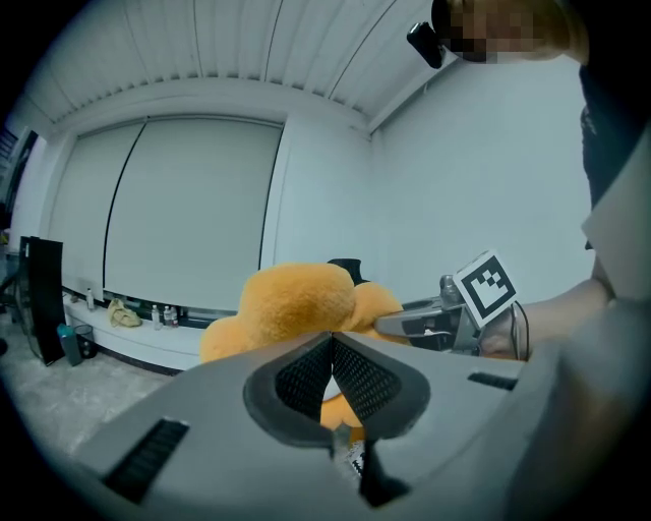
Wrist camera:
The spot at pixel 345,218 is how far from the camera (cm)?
about 135.0 centimeters
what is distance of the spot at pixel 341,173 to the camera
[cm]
about 136.0 centimeters
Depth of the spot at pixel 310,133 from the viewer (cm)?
about 126.2 centimeters
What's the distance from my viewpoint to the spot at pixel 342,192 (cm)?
about 135.2 centimeters
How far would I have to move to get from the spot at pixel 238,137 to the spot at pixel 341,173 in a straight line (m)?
about 1.087 meters
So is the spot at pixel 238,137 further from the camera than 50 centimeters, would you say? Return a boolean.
true
